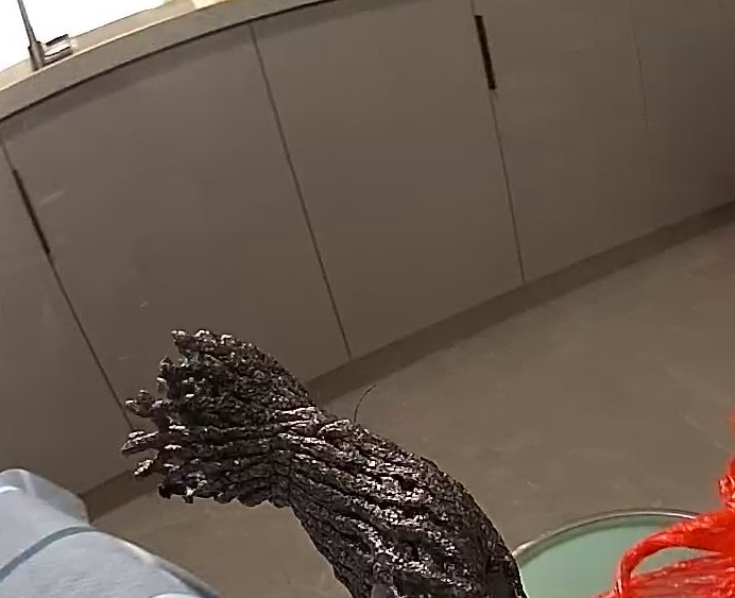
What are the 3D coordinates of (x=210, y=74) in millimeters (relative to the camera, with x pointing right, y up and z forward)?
(-251, 365, 993)

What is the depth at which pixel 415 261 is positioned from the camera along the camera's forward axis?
1247 mm

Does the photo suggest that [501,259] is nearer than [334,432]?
No

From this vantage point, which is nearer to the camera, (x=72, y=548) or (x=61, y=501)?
(x=72, y=548)

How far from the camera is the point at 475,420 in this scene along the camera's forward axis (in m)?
1.12

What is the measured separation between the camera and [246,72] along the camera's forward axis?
3.330ft

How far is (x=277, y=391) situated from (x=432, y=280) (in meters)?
1.13

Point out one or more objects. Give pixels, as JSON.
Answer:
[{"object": "black foam net", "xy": [351, 494]}]

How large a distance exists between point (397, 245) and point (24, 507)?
0.93 m

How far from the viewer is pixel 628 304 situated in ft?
4.41

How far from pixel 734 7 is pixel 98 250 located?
1.53 m

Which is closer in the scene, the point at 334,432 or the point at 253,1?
the point at 334,432

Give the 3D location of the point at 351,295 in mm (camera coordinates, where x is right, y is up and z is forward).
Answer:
(-30, 6, 1215)

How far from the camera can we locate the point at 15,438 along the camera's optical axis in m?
1.02

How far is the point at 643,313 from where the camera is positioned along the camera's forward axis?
129.1 centimetres

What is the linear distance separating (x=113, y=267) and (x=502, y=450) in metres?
0.70

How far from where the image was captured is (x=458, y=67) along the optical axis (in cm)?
115.3

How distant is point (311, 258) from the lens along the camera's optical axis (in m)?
1.16
